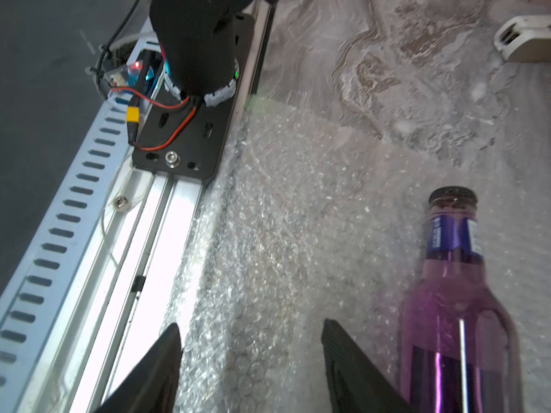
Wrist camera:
**Question:** For this image, determine the depth of the purple wine bottle at (453, 321). Say it as you would aloud.
**Answer:** Fifteen centimetres

**Question:** For this image, determine the depth of the point at (323, 15). Say it as you would aloud.
**Answer:** Twenty-nine centimetres

**Question:** For this image, determine the depth of the point at (173, 198). Say it as you would aloud.
**Answer:** Eighteen centimetres

**Question:** For this image, determine the depth of the flat bubble wrap sheet at (277, 232). Say it as you would aloud.
**Answer:** Nineteen centimetres

**Question:** For this image, determine the depth of the point at (348, 286). Say it as you would aloud.
**Answer:** Eighteen centimetres

**Question:** For this image, determine the depth of the point at (391, 309). Say it as you would aloud.
**Answer:** Eighteen centimetres

**Question:** How far would I have to move to get from the flat bubble wrap sheet at (277, 232) to the purple wine bottle at (453, 321) in a straight line? Say it as you would aloud.
**Answer:** Twelve centimetres

**Question:** Which is farther from the spot the photo was taken from, the point at (284, 42) or the point at (386, 256)?
**Answer:** The point at (284, 42)

